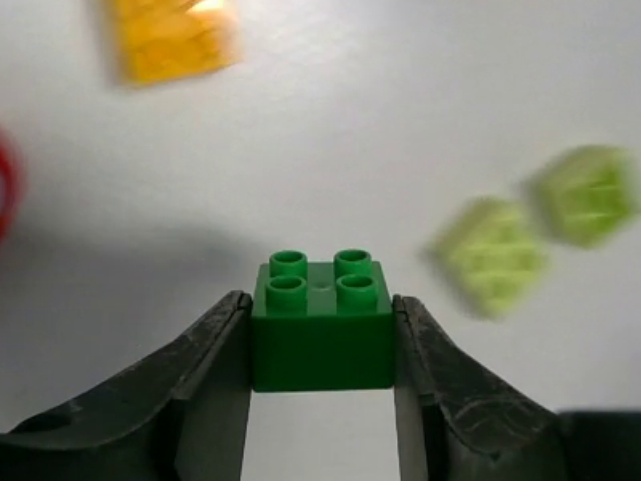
Would moving the dark green lego @ <321, 313> leftward in the camera view bring it horizontally closer to the small green brick @ <492, 255>? Return JSON. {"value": "no"}
In the picture, if the dark green lego @ <321, 313> slid a little to the left, would the sideways gap between the dark green lego @ <321, 313> and the small green brick @ <492, 255> widen? Return JSON. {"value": "yes"}
